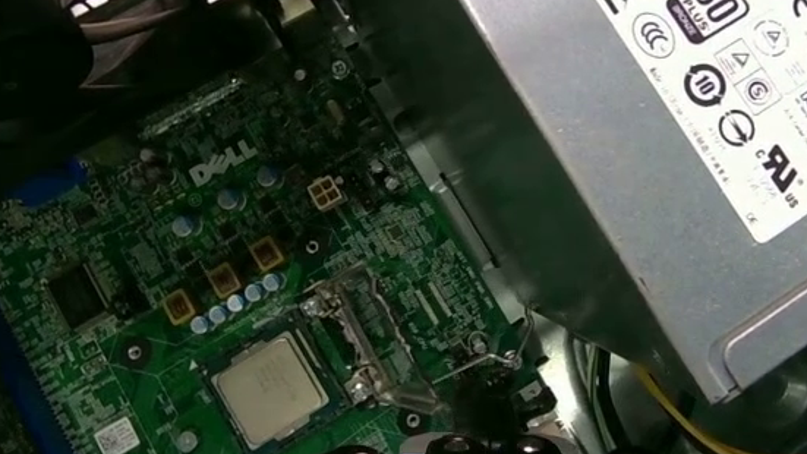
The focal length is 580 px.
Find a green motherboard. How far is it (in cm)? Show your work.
Position in the image: (252, 295)
Edges: (49, 402), (434, 200)
Span in the image = √((434 - 49)² + (402 - 200)²) = 435 px
Real span ≈ 15.9 cm
Depth = focal length · real span / span in the image = 580 · 15.9 / 435 = 21.2 cm
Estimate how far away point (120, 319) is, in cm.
21.4
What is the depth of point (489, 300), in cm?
22.5
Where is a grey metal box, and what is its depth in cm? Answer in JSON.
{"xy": [598, 207], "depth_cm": 8.7}
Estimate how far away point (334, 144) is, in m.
0.228
